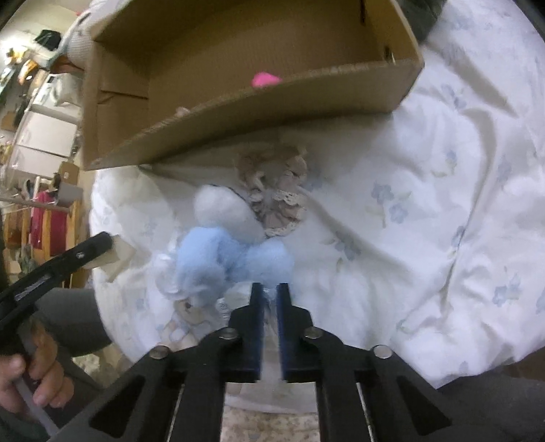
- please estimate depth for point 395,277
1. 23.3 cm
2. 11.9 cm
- 2. 11.9 cm
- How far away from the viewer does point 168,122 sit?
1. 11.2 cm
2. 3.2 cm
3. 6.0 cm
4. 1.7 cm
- 1. 11.2 cm
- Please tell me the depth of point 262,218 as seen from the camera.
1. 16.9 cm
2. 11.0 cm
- 1. 16.9 cm
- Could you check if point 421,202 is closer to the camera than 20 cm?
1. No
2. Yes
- 2. Yes
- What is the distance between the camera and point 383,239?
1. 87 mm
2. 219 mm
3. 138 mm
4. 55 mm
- 3. 138 mm
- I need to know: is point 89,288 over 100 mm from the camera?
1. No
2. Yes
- 2. Yes
